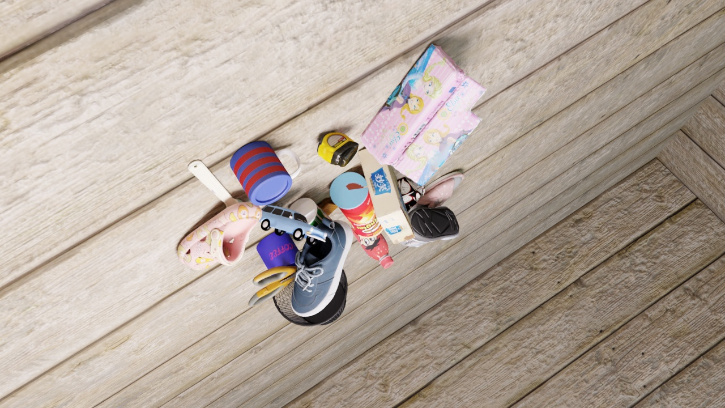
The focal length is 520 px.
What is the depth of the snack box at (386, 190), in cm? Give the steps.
Edge pixels: (366, 148), (395, 244)
Real size parallel to the image plane ≈ 21.3 cm
Size in pixels = √((395 - 366)² + (244 - 148)²) = 100 px
Distance from the camera = focal length · real size / size in pixels = 520 · 21.3 / 100 = 110.8 cm
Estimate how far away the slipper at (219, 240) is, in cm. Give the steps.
Edge pixels: (184, 263), (261, 209)
Real size parallel to the image plane ≈ 17.1 cm
Size in pixels = √((261 - 184)² + (263 - 209)²) = 94 px
Distance from the camera = focal length · real size / size in pixels = 520 · 17.1 / 94 = 94.6 cm
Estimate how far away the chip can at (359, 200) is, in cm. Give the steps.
Edge pixels: (343, 172), (365, 237)
Real size parallel to the image plane ≈ 15.3 cm
Size in pixels = √((365 - 343)² + (237 - 172)²) = 69 px
Distance from the camera = focal length · real size / size in pixels = 520 · 15.3 / 69 = 115.3 cm
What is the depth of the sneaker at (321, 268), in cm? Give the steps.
Edge pixels: (332, 220), (304, 317)
Real size parallel to the image plane ≈ 20.4 cm
Size in pixels = √((332 - 304)² + (317 - 220)²) = 101 px
Distance from the camera = focal length · real size / size in pixels = 520 · 20.4 / 101 = 105.0 cm
